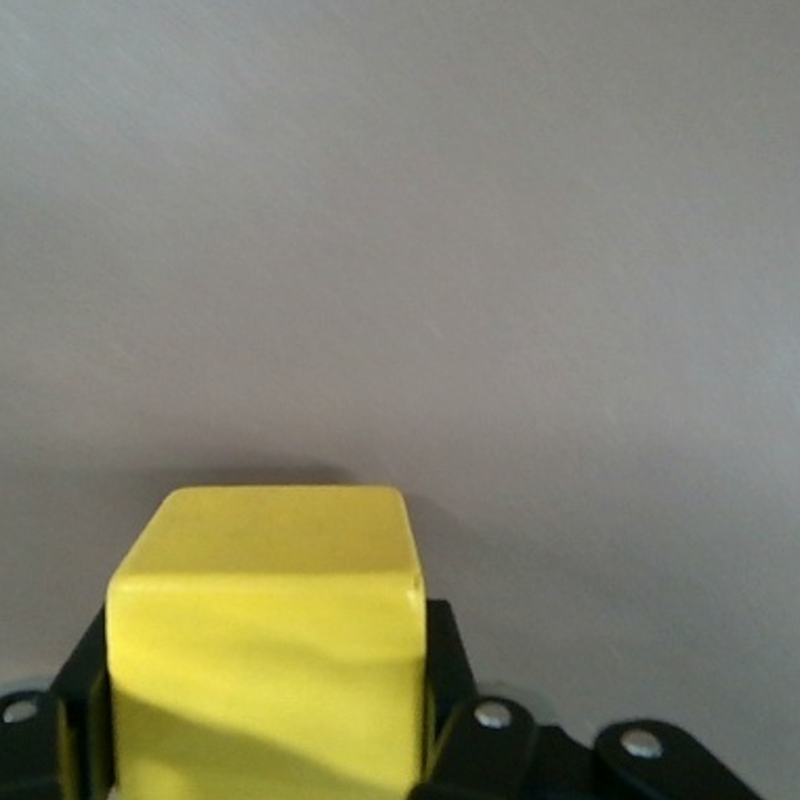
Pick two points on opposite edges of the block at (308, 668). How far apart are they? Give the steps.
Actual size ≈ 4.7 cm
Edges: (110, 668), (423, 668)
Apparent size = 423 − 110 = 313 px
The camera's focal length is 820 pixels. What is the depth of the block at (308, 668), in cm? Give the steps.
Distance from the camera = focal length × actual size / apparent size = 820 × 4.7 / 313 = 12.3 cm
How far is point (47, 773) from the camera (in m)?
0.103
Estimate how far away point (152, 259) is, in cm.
18.2
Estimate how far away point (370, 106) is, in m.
0.179
